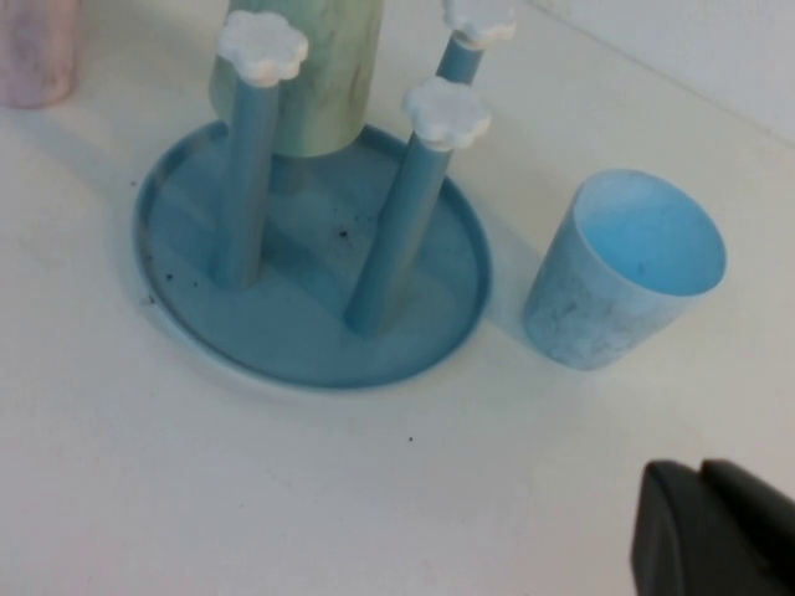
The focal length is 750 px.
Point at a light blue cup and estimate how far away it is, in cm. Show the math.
Location: (636, 251)
Edge pixels: (583, 368), (673, 187)
Size in pixels = √((673 − 583)² + (368 − 187)²) = 202 px
Real size ≈ 10.2 cm
Distance from the camera = focal length × real size ÷ size in pixels = 750 × 10.2 ÷ 202 = 37.9 cm
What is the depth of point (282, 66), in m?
0.261
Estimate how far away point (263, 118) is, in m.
0.283
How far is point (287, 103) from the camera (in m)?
0.334
